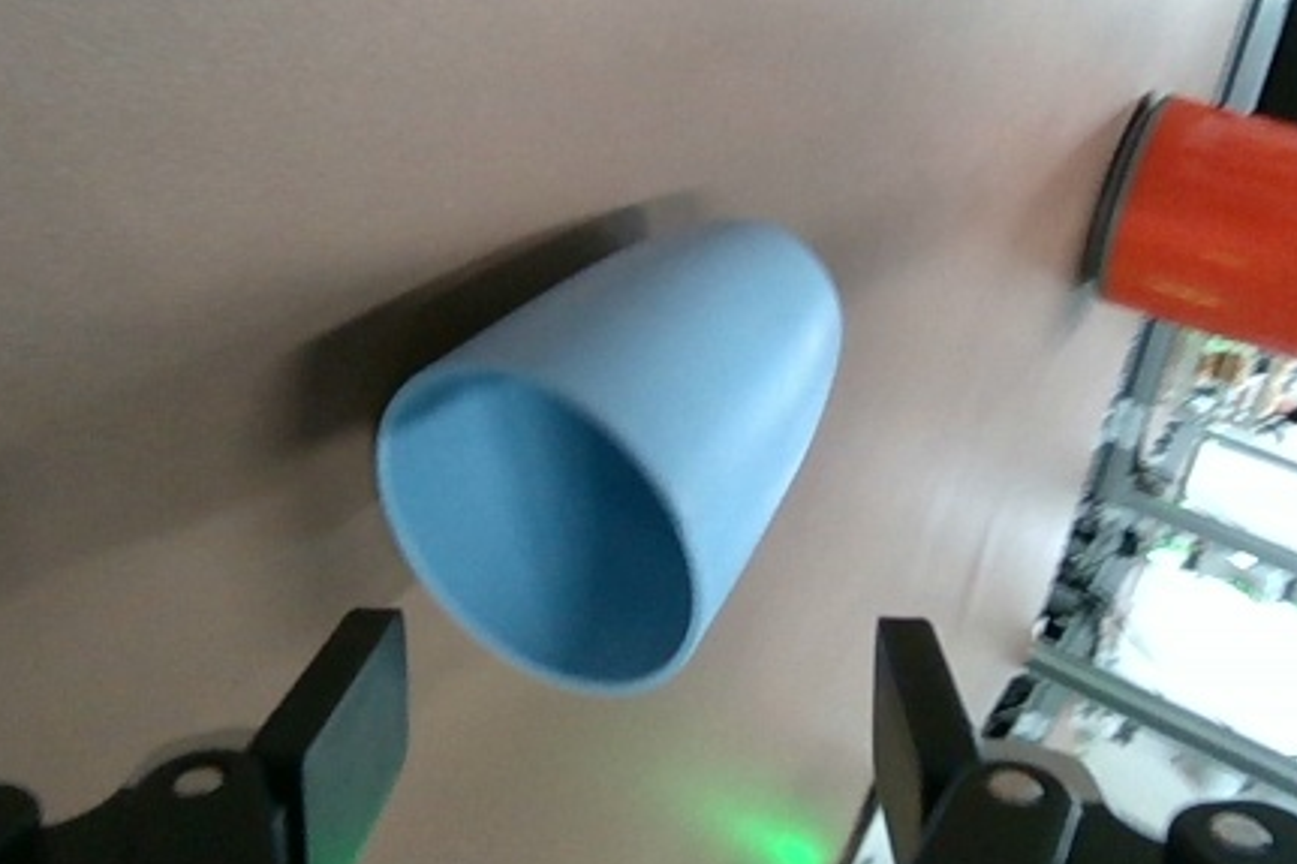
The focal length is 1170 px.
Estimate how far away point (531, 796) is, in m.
0.368
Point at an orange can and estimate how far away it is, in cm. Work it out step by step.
Pixel: (1250, 227)
Endpoints: (1217, 332), (1278, 120)
Size in pixels = sqrt((1278 - 1217)^2 + (332 - 120)^2) = 221 px
Real size: about 17.2 cm
Distance = focal length * real size / size in pixels = 1170 * 17.2 / 221 = 91.1 cm
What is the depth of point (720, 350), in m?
0.237
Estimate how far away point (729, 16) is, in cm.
32.0
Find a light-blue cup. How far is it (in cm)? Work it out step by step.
Pixel: (588, 468)
Endpoints: (476, 637), (724, 224)
Size in pixels = sqrt((724 - 476)^2 + (637 - 224)^2) = 482 px
Real size: about 11.1 cm
Distance = focal length * real size / size in pixels = 1170 * 11.1 / 482 = 26.9 cm
